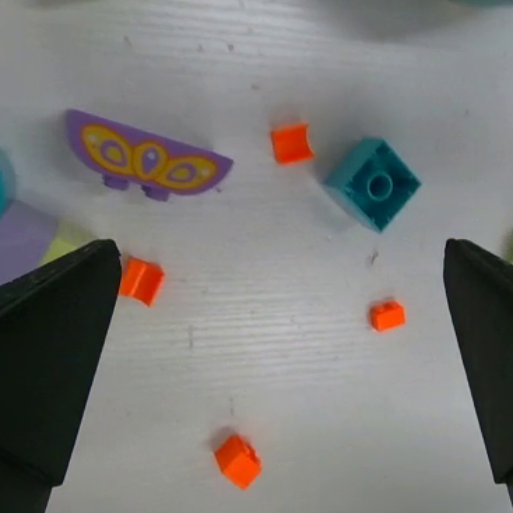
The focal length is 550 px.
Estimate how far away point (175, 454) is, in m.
0.26
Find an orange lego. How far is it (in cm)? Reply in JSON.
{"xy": [236, 457], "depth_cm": 25.4}
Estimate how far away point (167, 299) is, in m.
0.24
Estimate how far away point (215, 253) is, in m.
0.25
